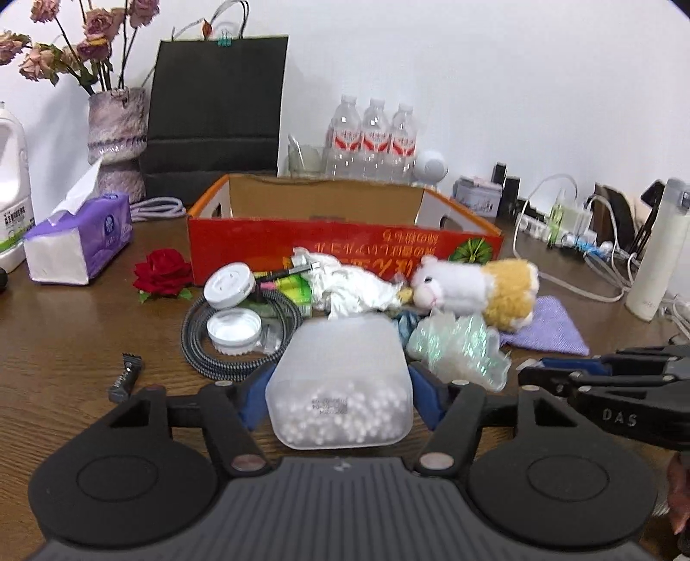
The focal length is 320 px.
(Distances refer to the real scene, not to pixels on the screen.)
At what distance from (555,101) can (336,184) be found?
77.1 centimetres

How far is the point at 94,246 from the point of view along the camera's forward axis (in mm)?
272

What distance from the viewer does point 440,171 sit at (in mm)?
666

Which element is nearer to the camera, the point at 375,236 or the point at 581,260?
the point at 375,236

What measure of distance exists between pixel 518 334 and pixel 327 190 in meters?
0.352

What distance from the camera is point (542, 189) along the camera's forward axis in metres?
0.821

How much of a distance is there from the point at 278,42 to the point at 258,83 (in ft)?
0.289

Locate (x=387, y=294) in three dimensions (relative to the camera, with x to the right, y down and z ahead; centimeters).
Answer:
(3.7, 0.5, 27.2)

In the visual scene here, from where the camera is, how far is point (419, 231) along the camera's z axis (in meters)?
0.311

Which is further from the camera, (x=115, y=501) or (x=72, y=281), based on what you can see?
(x=72, y=281)

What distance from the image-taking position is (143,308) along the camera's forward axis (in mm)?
252

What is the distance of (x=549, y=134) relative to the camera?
0.731m

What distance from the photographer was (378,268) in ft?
1.048

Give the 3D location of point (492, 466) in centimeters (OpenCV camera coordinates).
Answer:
(3.1, 3.7, 5.4)

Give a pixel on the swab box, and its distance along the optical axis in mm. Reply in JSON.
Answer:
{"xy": [341, 380], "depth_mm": 116}

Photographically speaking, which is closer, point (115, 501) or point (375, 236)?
point (115, 501)

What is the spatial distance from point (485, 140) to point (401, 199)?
39.9 cm

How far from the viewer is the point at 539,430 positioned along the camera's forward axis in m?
0.063
